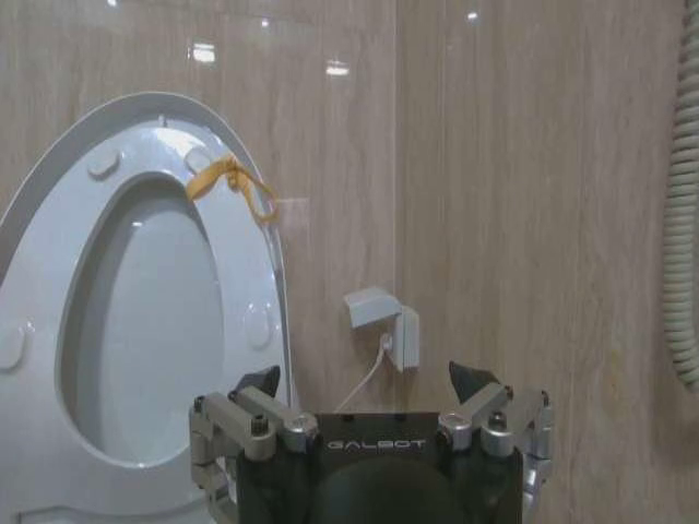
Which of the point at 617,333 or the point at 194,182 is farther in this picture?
the point at 194,182

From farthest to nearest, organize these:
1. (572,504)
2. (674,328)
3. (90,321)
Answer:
(90,321) > (572,504) > (674,328)

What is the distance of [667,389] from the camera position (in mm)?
292

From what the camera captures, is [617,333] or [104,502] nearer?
[617,333]

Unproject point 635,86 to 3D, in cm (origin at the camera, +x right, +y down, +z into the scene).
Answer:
(25.8, -12.3, 32.1)

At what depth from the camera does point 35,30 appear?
0.713 metres

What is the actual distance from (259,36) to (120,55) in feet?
0.960

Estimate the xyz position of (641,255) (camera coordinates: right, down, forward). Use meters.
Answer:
(0.258, -0.007, 0.313)

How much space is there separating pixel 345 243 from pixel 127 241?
45.2cm

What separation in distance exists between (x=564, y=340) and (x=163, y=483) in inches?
20.00

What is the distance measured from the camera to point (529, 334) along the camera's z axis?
452mm

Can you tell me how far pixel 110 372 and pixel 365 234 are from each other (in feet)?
1.787

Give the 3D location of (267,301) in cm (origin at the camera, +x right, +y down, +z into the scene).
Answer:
(-11.8, 3.6, 49.1)

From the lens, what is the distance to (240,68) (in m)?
0.807

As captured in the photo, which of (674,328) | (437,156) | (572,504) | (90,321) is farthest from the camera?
(437,156)

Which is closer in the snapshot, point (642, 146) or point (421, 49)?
point (642, 146)

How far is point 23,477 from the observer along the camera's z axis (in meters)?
0.433

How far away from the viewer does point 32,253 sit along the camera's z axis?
1.520 feet

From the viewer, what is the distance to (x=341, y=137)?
0.855m

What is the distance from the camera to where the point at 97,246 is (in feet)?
1.641

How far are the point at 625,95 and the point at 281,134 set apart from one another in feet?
2.157

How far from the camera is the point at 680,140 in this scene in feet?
0.933

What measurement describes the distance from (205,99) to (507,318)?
70.0cm
